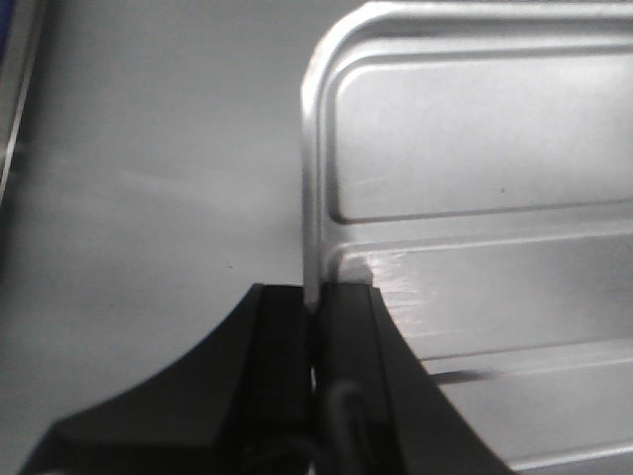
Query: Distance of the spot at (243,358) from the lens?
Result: 0.083 m
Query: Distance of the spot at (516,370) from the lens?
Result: 0.158 m
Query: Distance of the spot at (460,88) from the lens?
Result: 0.131 m
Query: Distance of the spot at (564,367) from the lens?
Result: 0.160 m
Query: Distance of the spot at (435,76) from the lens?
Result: 0.129 m
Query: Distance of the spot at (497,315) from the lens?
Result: 0.155 m
